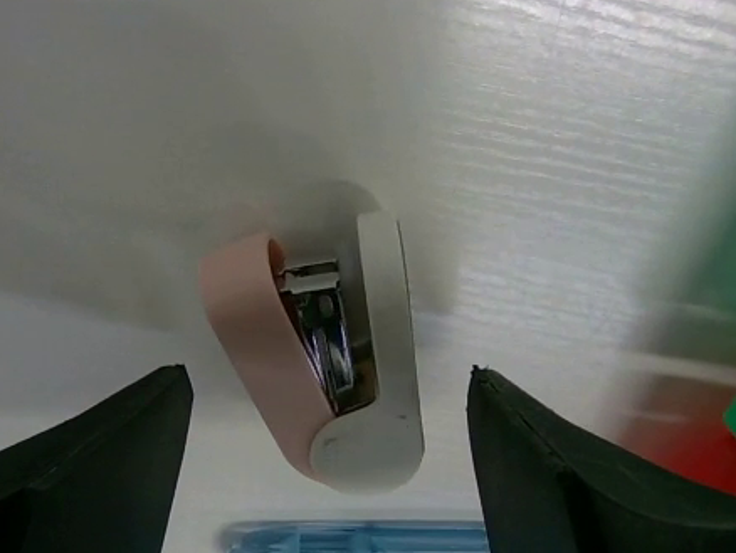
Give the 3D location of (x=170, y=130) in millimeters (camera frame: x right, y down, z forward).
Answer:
(-40, -30, 134)

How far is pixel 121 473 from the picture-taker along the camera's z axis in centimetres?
10.5

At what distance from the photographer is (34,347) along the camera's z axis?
157mm

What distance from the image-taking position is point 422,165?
142mm

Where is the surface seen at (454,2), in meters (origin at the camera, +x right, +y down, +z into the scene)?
(0.016, -0.052, 0.126)

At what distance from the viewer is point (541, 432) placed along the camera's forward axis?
0.100 m

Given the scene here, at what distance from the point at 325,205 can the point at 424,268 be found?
2.8 centimetres

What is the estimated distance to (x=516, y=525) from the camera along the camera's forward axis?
0.340 feet

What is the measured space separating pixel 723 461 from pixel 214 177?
13.8 centimetres

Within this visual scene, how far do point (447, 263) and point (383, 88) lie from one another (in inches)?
1.72

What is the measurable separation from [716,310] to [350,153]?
0.337ft

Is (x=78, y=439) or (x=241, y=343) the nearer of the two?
(x=78, y=439)

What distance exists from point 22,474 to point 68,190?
7.3cm

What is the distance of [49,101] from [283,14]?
49mm

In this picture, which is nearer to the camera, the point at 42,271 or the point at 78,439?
the point at 78,439

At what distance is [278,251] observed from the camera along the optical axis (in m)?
0.143

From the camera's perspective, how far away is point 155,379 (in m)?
0.132

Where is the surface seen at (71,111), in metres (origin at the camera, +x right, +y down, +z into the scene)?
(-0.059, -0.033, 0.130)

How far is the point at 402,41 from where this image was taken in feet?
0.423

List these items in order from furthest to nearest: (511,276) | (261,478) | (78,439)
(261,478), (511,276), (78,439)

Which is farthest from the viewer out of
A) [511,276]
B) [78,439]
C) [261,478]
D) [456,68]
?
[261,478]

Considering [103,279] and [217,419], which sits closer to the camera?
[103,279]

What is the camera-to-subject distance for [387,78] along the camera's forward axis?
13.2 cm
